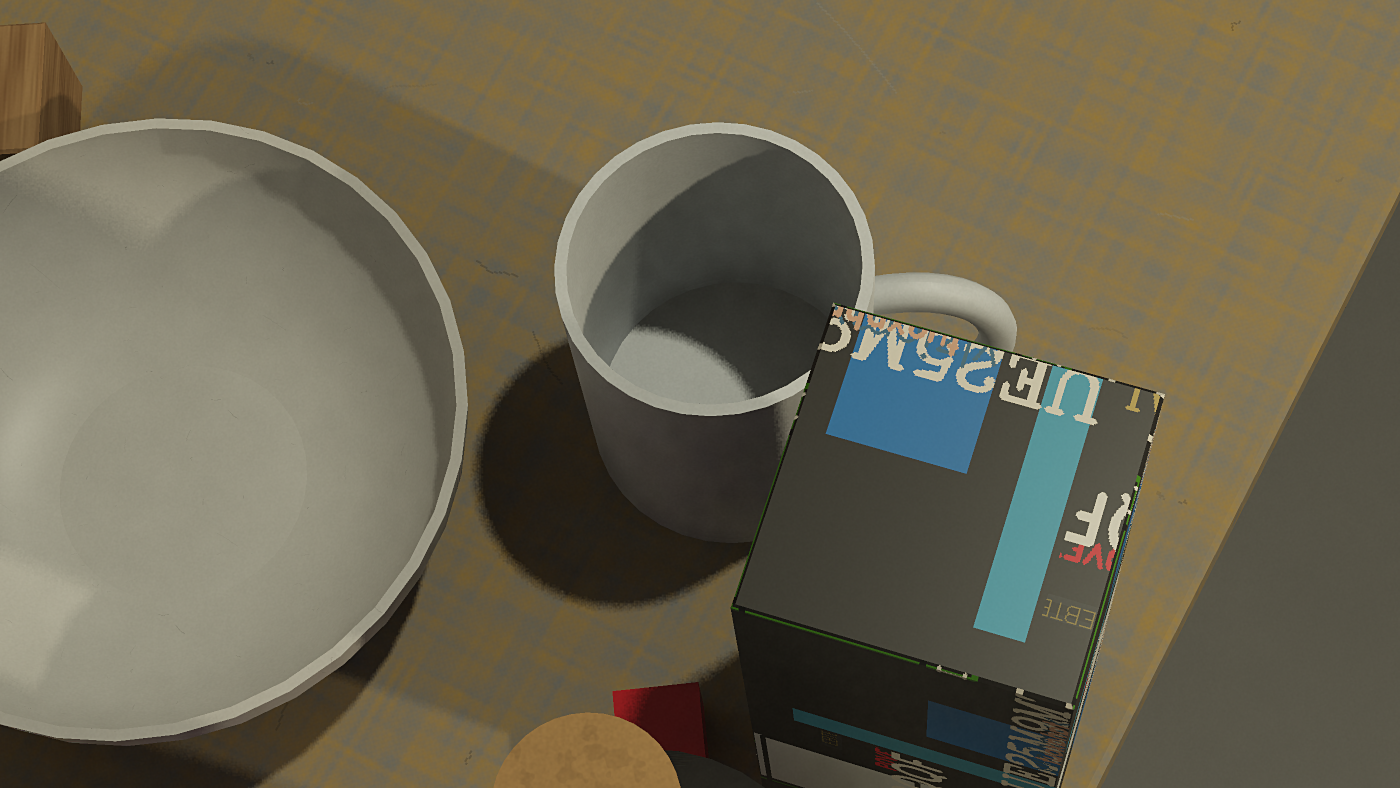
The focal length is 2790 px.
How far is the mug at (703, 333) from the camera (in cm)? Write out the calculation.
True size ≈ 9.0 cm
Opposite edges: (590, 417), (864, 216)
Apparent size = √((864 - 590)² + (417 - 216)²) = 340 px
Depth = focal length · true size / apparent size = 2790 · 9.0 / 340 = 73.9 cm
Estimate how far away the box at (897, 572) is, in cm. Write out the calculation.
True size ≈ 7.2 cm
Opposite edges: (756, 533), (1104, 629)
Apparent size = √((1104 - 756)² + (629 - 533)²) = 361 px
Depth = focal length · true size / apparent size = 2790 · 7.2 / 361 = 55.6 cm
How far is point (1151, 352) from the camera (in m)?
0.779
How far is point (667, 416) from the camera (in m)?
0.681
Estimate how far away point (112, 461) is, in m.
0.783
